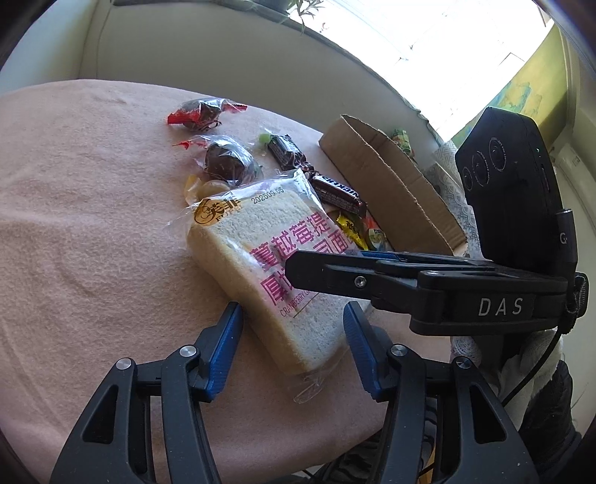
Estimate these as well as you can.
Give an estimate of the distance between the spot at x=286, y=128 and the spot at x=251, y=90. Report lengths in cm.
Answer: ~43.7 cm
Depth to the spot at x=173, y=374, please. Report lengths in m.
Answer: ~0.060 m
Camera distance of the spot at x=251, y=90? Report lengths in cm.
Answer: ~59.0 cm
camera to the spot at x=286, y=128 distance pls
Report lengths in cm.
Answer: ~30.9 cm
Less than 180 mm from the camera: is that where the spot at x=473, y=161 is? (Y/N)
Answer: Y
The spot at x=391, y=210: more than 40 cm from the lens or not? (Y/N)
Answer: N
